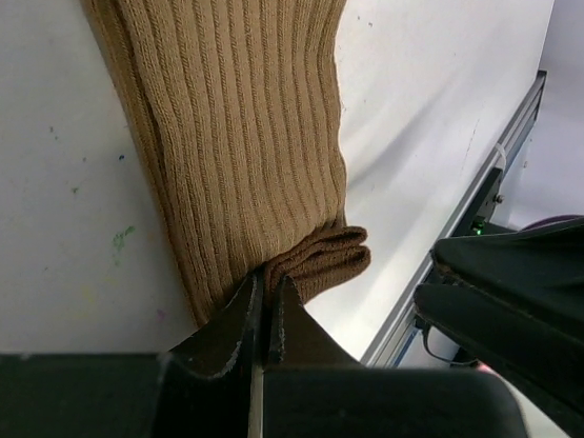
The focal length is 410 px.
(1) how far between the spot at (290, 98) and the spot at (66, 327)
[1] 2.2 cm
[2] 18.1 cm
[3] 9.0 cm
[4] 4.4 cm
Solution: 3
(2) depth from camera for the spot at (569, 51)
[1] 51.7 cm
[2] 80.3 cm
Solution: 1
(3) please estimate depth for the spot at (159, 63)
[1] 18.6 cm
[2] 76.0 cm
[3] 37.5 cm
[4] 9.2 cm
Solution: 4
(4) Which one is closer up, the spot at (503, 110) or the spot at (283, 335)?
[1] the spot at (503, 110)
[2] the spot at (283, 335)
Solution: 2
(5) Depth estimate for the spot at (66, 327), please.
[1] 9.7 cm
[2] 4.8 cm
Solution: 1
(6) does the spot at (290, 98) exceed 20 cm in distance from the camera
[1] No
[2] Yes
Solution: 1
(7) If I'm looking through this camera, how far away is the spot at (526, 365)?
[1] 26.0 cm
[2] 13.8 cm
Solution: 2
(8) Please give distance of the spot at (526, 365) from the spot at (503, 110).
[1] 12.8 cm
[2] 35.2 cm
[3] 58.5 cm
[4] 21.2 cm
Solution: 2
